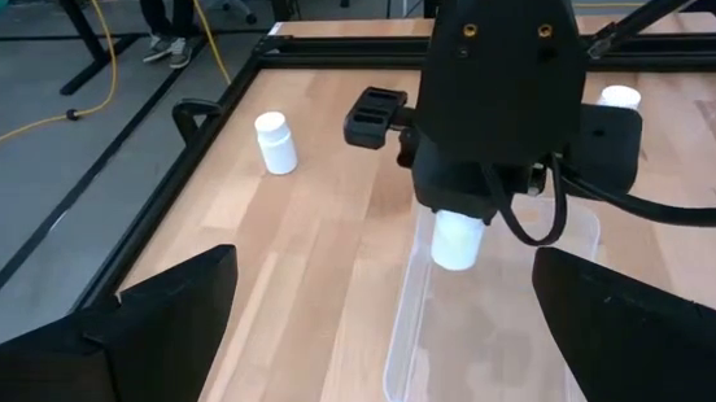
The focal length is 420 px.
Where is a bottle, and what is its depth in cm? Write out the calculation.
Location: (276, 147)
Opposite edges: (267, 112), (284, 173)
Apparent span = sqrt((284 - 267)^2 + (173 - 112)^2) = 63 px
Real span ≈ 7.9 cm
Distance = focal length * real span / apparent span = 420 * 7.9 / 63 = 52.7 cm
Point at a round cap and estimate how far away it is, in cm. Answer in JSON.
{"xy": [620, 96], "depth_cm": 44.1}
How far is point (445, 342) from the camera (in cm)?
35.4
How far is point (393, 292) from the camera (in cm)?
39.5
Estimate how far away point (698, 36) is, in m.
0.585
